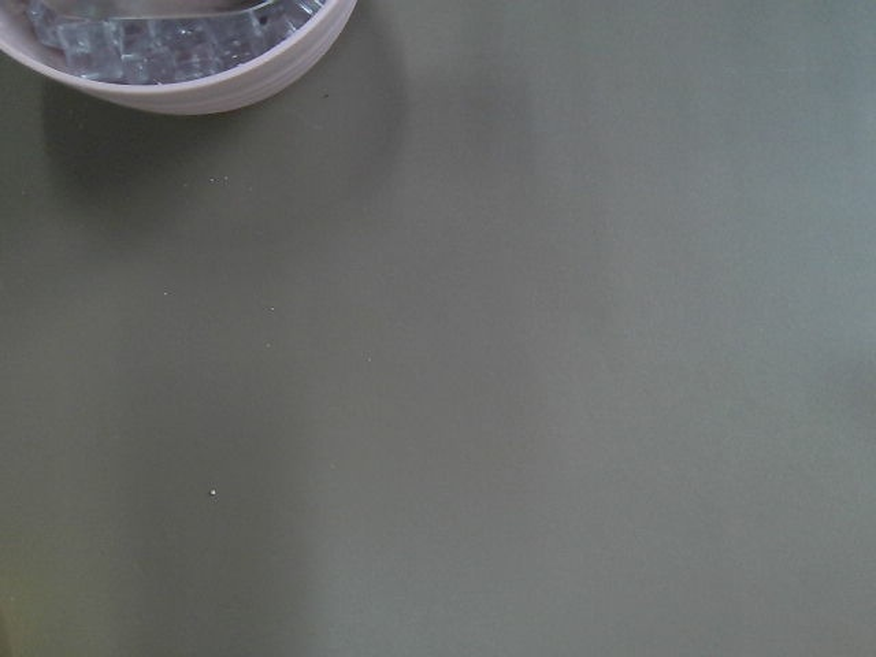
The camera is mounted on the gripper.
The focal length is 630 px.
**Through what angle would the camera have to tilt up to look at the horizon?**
86°

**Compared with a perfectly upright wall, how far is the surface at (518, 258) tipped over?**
90°

